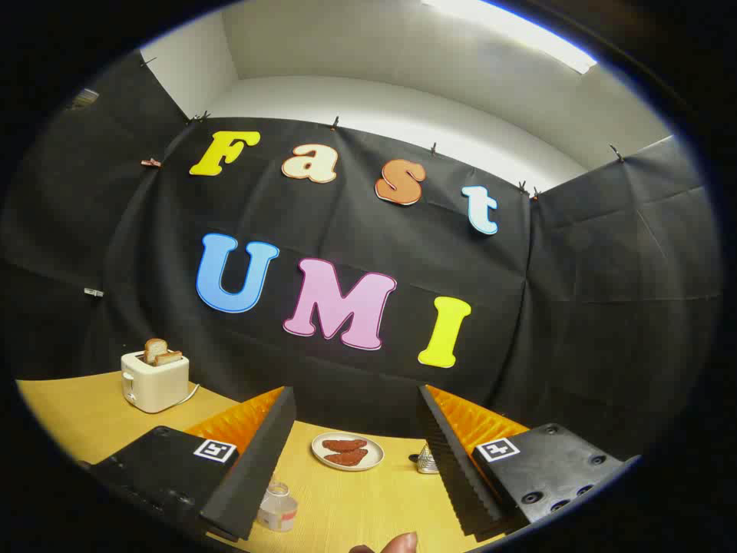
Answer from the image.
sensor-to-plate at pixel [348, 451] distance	20 inches
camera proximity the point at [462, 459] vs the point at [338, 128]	the point at [462, 459]
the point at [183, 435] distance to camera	2 inches
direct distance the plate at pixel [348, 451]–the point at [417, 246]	31 inches
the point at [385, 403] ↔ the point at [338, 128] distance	53 inches
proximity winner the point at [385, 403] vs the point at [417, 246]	the point at [385, 403]
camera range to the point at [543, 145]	60 inches
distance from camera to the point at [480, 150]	51 inches
